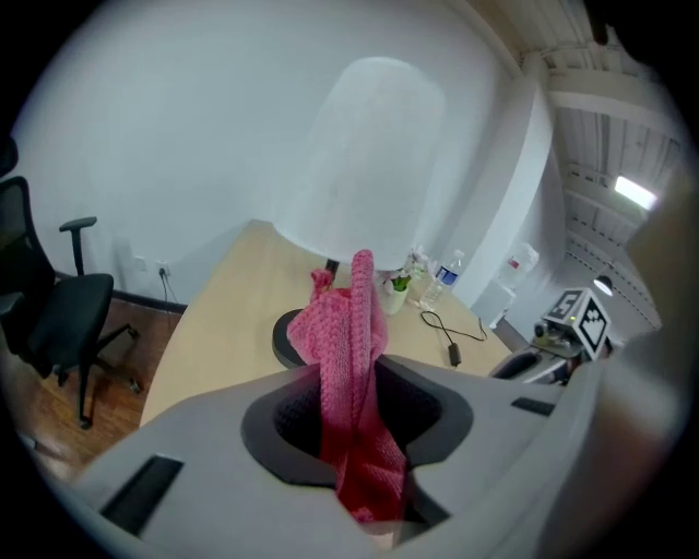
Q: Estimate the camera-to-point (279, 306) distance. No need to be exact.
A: 336 millimetres
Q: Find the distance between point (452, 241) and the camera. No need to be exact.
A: 1157 millimetres
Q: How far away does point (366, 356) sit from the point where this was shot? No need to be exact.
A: 86 millimetres
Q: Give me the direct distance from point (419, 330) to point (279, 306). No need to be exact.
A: 380 millimetres
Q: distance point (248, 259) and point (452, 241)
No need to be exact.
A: 1334 millimetres
